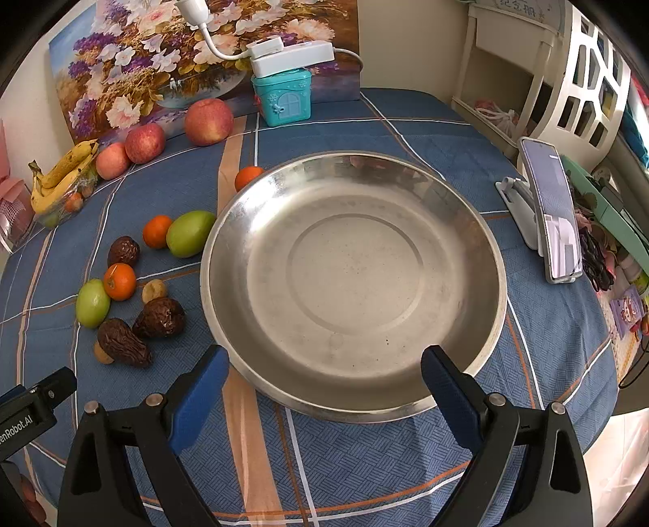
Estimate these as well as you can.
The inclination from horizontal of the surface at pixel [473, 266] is 54°.
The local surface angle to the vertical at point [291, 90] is 6°.
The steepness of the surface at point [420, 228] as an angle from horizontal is 7°.
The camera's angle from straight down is 32°.
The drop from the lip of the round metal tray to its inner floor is 1.2 inches.
